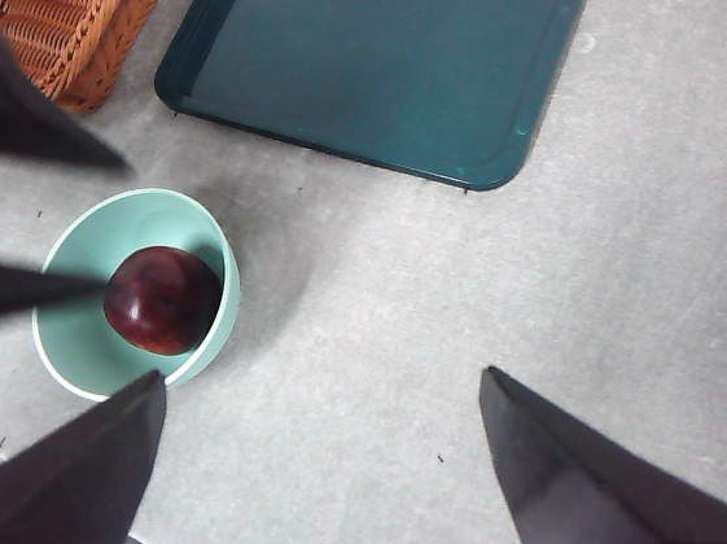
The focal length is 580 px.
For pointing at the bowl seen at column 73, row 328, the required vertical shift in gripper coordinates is down.
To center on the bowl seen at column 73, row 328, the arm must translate left.
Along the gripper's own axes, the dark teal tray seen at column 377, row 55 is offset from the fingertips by 1.4 in to the right, 2.0 in up and 12.1 in forward.
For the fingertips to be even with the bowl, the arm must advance 7.2 in.
